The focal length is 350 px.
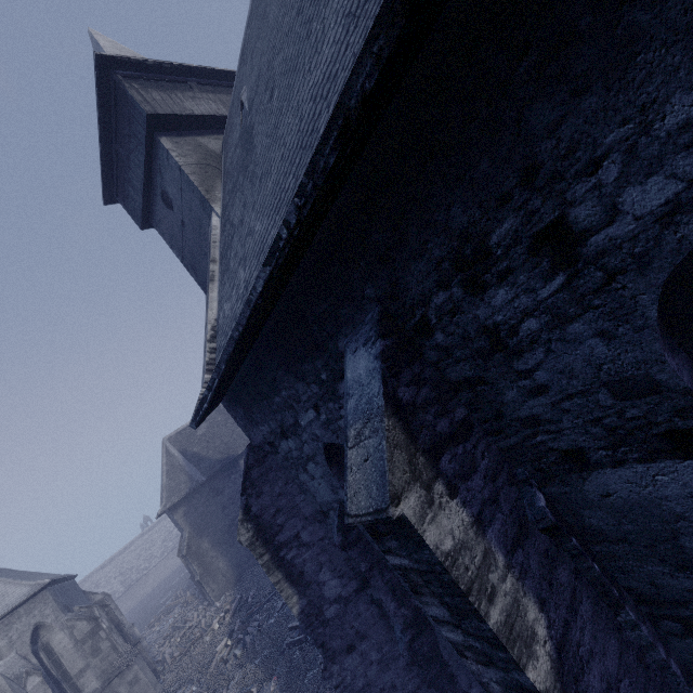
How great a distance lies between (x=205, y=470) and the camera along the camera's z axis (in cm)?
2483

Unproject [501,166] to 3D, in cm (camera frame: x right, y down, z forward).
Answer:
(95, -110, 212)

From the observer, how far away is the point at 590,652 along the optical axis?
2527 millimetres

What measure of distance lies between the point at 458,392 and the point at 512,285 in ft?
3.60

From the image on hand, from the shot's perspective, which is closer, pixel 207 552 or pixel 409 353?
pixel 409 353

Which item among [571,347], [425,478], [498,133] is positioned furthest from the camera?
[425,478]

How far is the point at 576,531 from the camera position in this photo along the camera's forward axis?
2.95 meters

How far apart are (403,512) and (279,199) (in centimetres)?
331

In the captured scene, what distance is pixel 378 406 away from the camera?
2775 millimetres

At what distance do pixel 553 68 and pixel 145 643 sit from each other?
35600 mm

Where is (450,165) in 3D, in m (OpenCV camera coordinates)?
(0.69, -1.20, 2.30)

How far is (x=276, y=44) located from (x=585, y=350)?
215 inches

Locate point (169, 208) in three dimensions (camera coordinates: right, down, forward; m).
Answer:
(-5.02, -3.92, 9.83)

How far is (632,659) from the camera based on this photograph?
2670 mm

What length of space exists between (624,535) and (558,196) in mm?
2608

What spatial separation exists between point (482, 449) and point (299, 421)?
9.59ft

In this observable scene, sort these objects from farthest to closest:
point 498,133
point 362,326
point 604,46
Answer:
point 362,326 > point 498,133 > point 604,46

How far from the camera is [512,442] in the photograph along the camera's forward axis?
2.96 metres

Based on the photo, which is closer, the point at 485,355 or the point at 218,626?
the point at 485,355

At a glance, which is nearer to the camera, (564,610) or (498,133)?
(498,133)

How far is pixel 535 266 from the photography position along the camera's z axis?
2.25 meters

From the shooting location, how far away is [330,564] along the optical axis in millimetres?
6312

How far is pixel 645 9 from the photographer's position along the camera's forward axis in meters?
1.52
